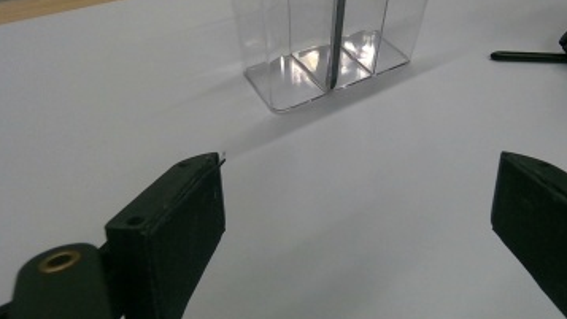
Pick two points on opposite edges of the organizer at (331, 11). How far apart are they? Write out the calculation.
Actual span ≈ 13.1 cm
Edges: (239, 35), (416, 35)
Apparent span = 416 − 239 = 177 px
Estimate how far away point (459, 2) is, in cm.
35.6
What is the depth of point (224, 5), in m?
0.332
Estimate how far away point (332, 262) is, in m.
0.172
